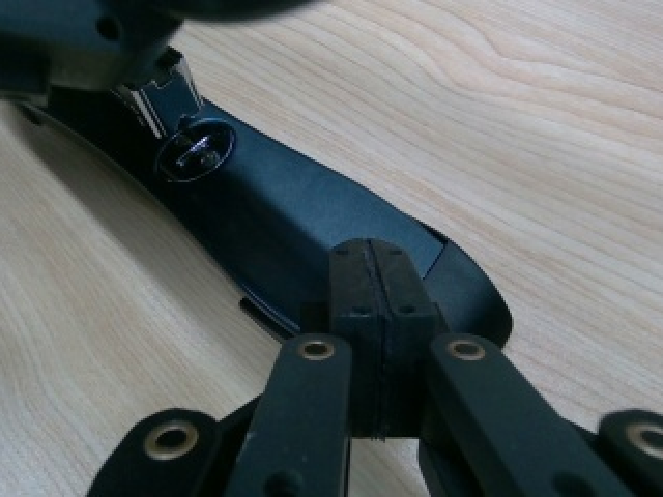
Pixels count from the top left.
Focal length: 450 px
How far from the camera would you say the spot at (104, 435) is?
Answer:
about 11.8 centimeters
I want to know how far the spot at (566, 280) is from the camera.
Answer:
about 12.9 centimeters
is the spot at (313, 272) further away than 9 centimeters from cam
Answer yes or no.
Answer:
yes
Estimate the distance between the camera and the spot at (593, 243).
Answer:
about 13.3 centimeters
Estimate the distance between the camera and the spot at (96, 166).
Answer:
about 17.0 centimeters
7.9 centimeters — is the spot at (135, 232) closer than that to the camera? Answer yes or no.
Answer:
no
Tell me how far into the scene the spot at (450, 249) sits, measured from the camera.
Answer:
about 12.0 centimeters
